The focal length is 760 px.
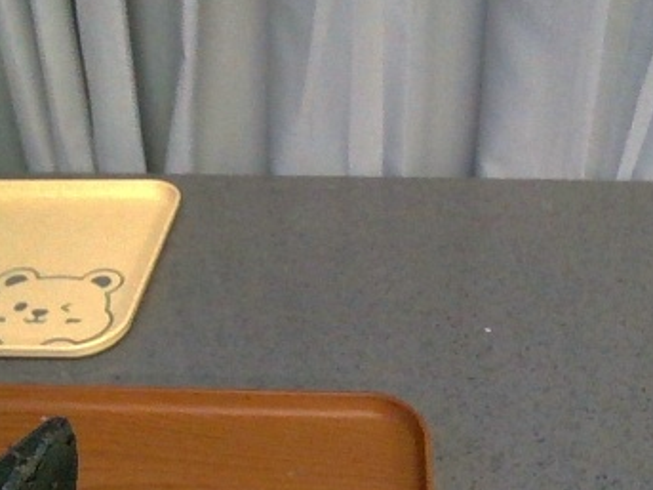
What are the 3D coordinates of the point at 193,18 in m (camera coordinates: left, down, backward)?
(0.109, -0.184, -0.624)

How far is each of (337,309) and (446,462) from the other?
15.2 centimetres

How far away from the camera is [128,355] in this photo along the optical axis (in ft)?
1.603

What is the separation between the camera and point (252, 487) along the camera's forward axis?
39.1 centimetres

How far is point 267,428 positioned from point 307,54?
32.5 centimetres

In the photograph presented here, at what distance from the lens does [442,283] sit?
55.5 cm

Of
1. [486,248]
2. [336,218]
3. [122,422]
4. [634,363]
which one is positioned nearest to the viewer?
[122,422]

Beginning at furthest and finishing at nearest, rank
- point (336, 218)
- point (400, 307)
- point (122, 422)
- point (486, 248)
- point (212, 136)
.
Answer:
point (212, 136)
point (336, 218)
point (486, 248)
point (400, 307)
point (122, 422)

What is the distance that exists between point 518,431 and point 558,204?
28.2 centimetres

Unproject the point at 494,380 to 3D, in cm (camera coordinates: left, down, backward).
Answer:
(-10.3, 8.3, -46.2)

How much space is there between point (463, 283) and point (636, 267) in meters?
0.133

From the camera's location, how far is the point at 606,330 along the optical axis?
50.4 cm

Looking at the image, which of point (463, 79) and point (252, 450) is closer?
point (252, 450)

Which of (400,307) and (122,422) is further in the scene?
(400,307)

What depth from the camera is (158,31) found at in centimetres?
64.6

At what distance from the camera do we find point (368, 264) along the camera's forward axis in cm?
57.7

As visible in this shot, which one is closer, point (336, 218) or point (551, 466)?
point (551, 466)

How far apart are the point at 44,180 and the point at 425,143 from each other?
1.134 ft

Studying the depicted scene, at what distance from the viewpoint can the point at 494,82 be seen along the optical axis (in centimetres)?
63.7

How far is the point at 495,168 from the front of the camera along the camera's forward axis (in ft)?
2.217

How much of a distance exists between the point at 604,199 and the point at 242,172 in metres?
0.327

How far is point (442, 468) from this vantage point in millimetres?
402

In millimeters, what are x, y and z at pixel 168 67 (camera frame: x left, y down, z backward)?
(137, -153, -662)
